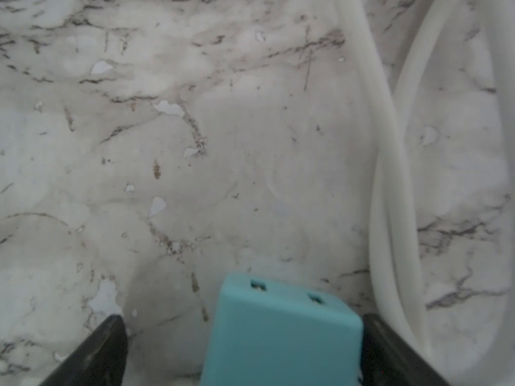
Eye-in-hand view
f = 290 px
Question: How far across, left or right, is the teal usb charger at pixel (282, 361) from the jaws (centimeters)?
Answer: 1.2 to the right

